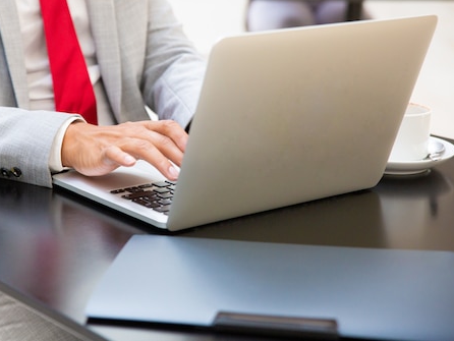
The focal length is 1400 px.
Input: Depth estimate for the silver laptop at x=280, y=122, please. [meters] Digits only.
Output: 1.55
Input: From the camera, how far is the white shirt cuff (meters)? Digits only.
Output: 1.72
